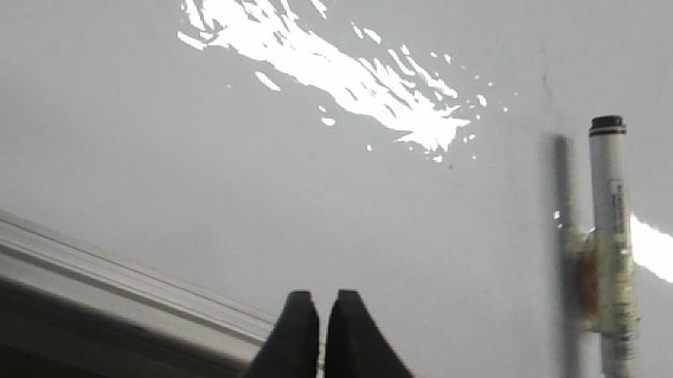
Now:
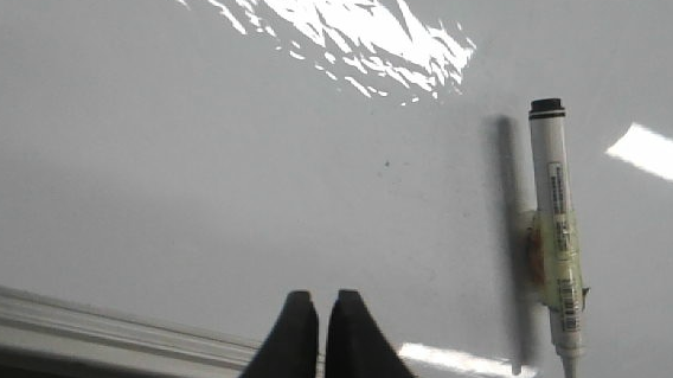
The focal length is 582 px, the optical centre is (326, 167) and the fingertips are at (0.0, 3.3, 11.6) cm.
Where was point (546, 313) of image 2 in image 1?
[596, 342]
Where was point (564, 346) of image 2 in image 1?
[616, 375]
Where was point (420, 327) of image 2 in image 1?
[471, 342]
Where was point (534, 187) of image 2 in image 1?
[592, 207]
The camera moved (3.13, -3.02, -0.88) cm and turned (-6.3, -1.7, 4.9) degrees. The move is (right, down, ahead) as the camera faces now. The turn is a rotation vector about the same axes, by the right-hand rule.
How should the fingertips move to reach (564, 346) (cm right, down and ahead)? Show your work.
Same point in image 1: (616, 375)
Lens distortion: small
Corrected for the turn = (616, 375) rotated by (6.3, 1.7, -4.9) degrees = (643, 282)
Disparity in x = 643 - 564 = 79 px
Pixels from centre = 643 - 326 = 317 px
Depth = (focal length * move right - pixels from centre * move ahead) / disparity = (582 * 3.13 - 317 * (-0.88)) / 79 = (1821.66 - (-278.96)) / 79 = 2100.62 / 79 = 26.6 cm
Right of the camera: about 10.7 cm
Down from the camera: about 8.1 cm
Offset = (right, down, depth) - fingertips = (10.7, 8.1, 26.6) - (0.0, 3.3, 11.6) = (10.7, 4.8, 15.0) cm
Between the fingers? no
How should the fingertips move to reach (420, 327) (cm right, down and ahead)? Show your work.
Same point in image 1: (471, 342)
Lens distortion: small
Corrected for the turn = (471, 342) rotated by (6.3, 1.7, -4.9) degrees = (497, 262)
Disparity in x = 497 - 420 = 77 px
Pixels from centre = 497 - 326 = 171 px
Depth = (focal length * move right - pixels from centre * move ahead) / disparity = (582 * 3.13 - 171 * (-0.88)) / 77 = (1821.66 - (-150.48)) / 77 = 1972.14 / 77 = 25.6 cm
Right of the camera = (x - centre x) * depth / focal length = (420 - 326) * 25.6 / 582 = 4.1 cm
Down from the camera = (y - centre y) * depth / focal length = (327 - 167) * 25.6 / 582 = 7.0 cm
Offset = (right, down, depth) - fingertips = (4.1, 7.0, 25.6) - (0.0, 3.3, 11.6) = (4.1, 3.7, 14.0) cm
Between the fingers? no
